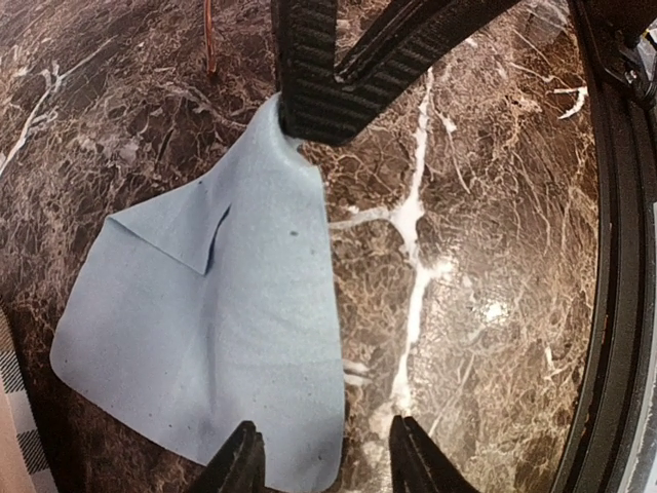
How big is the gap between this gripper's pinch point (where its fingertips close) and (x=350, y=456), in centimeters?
4.0

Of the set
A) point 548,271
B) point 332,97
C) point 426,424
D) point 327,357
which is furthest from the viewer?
point 548,271

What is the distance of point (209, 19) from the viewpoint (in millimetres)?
174

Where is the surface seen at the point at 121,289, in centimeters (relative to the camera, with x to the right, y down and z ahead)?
(-8.3, 1.7, 13.1)

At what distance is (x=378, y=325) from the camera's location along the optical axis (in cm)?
13.4

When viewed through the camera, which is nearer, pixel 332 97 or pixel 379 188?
pixel 332 97

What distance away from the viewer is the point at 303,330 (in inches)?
3.82

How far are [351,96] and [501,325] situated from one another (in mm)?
118

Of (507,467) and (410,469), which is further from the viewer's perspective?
(507,467)

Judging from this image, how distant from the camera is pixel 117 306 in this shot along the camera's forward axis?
0.129 metres

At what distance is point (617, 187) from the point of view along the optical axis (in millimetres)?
162

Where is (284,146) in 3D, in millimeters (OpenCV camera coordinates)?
(-8, -22, 75)

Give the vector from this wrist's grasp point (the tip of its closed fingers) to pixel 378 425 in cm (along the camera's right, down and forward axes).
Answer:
(2.0, 1.5, 3.1)

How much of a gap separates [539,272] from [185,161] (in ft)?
0.564

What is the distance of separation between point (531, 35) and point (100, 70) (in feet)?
0.950

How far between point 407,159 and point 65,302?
0.168m

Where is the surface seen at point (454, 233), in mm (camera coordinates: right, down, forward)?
(59, -6, 146)

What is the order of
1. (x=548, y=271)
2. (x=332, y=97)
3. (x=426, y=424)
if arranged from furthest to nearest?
1. (x=548, y=271)
2. (x=426, y=424)
3. (x=332, y=97)

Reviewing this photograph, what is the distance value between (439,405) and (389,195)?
91 millimetres

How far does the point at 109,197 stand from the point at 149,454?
0.372ft

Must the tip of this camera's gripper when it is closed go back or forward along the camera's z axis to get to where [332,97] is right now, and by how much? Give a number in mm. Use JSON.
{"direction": "back", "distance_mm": 23}

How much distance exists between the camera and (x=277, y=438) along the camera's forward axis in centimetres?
11.3

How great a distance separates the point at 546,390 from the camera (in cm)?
13.0

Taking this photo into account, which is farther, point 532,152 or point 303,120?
point 532,152

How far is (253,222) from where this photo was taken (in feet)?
0.267

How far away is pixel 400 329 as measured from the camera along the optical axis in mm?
134

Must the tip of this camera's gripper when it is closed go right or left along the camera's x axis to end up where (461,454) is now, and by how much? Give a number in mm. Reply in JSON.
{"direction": "right", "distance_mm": 57}
